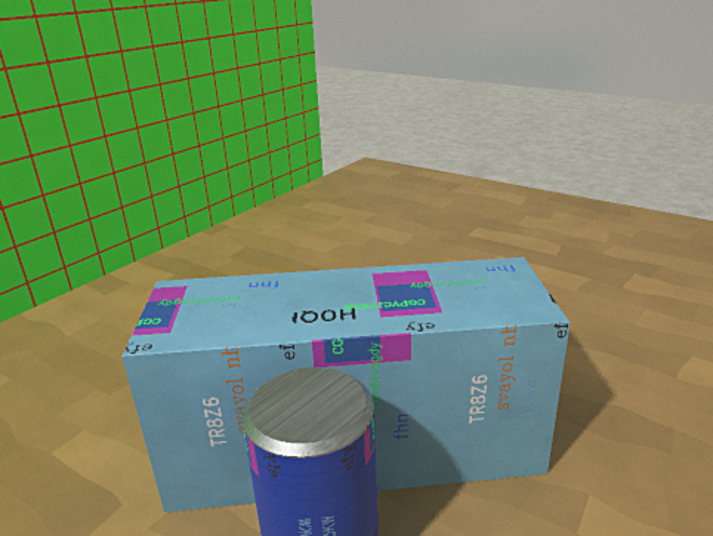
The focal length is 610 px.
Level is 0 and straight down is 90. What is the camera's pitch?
27 degrees.

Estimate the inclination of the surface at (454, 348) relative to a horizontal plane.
90 degrees.

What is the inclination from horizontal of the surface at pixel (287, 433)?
0 degrees.

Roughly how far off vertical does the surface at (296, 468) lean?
0 degrees.

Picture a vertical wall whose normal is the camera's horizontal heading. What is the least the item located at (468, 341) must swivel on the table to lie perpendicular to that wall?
87 degrees.

